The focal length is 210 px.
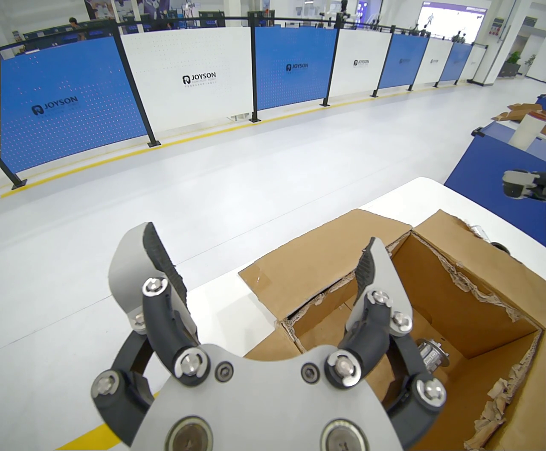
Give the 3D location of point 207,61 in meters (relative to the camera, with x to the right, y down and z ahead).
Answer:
(-0.643, -1.856, 2.170)

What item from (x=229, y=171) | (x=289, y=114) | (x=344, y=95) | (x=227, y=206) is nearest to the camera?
(x=227, y=206)

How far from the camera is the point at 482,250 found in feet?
1.138

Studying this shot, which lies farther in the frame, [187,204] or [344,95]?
[344,95]

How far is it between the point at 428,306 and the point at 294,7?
591.6cm

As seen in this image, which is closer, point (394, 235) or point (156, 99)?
point (394, 235)

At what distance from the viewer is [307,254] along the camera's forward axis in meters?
0.338

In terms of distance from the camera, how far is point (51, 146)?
185.2 cm

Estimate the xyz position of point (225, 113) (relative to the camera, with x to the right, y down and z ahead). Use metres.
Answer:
(-0.522, -1.505, 2.618)

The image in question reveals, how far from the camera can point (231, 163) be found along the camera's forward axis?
2.099m

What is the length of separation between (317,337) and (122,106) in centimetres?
268.2

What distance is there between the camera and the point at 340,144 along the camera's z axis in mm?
2446

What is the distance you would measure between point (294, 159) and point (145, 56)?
5.817 feet

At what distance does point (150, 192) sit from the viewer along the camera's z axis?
1764mm

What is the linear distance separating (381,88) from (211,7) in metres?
3.785

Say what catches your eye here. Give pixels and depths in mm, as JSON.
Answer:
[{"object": "pale grey floor", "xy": [256, 171], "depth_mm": 2007}]

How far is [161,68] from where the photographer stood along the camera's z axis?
6.511 feet

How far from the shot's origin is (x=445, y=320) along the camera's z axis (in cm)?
37.9
